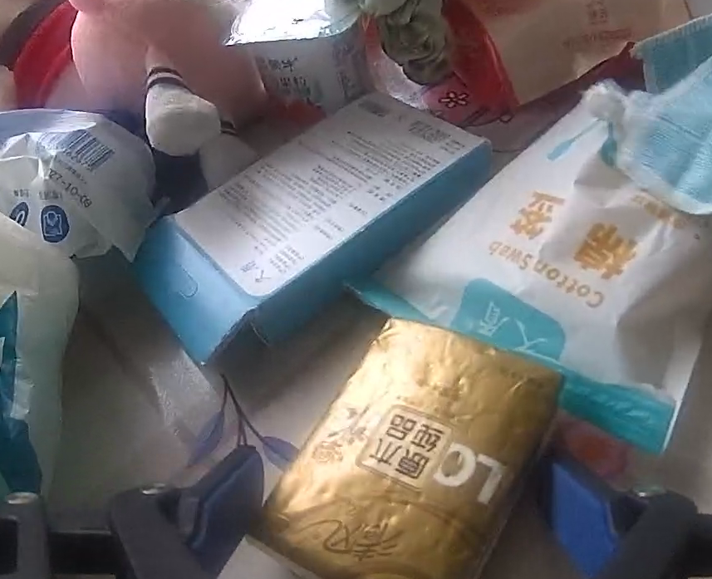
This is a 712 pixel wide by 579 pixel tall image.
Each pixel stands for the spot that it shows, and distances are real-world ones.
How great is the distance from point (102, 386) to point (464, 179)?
0.15 metres

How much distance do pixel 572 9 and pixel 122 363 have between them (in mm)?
254

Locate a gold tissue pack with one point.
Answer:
(421, 481)

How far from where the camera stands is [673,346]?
0.16 metres

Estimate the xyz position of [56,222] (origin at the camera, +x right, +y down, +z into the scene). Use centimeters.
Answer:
(-11.6, -2.7, 21.9)

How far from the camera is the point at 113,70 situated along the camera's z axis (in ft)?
0.88

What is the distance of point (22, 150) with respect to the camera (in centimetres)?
23.6

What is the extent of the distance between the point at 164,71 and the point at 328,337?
14.7 cm

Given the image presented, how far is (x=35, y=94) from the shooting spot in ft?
0.99

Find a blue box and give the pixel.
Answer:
(313, 215)

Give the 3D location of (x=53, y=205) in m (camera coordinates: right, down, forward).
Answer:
(-0.118, -0.034, 0.220)

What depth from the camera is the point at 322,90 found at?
0.27 metres

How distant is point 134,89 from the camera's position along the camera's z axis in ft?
0.88

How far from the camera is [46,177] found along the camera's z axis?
0.22m

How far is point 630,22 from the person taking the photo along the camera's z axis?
270 mm

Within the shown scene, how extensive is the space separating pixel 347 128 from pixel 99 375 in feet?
0.46

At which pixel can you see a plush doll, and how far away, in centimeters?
(64, 32), 29.4 centimeters

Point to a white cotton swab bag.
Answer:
[596, 265]
